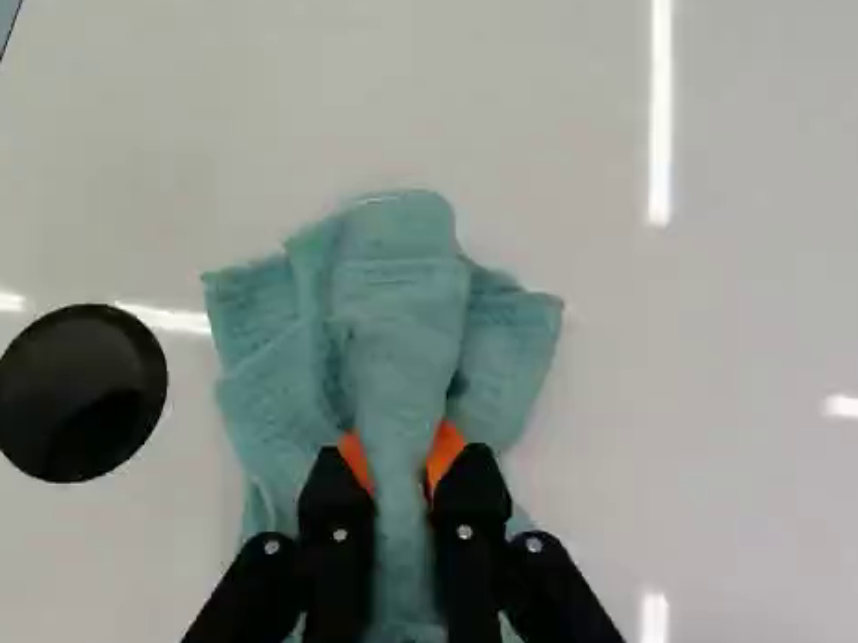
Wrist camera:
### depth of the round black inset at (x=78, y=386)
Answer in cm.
22.0

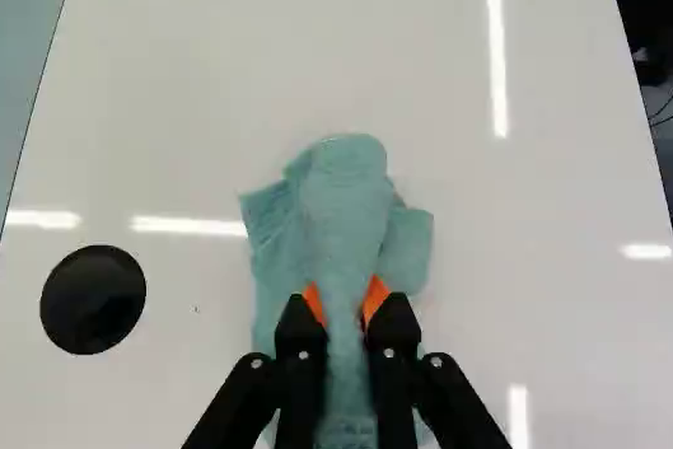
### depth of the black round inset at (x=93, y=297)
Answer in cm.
24.9

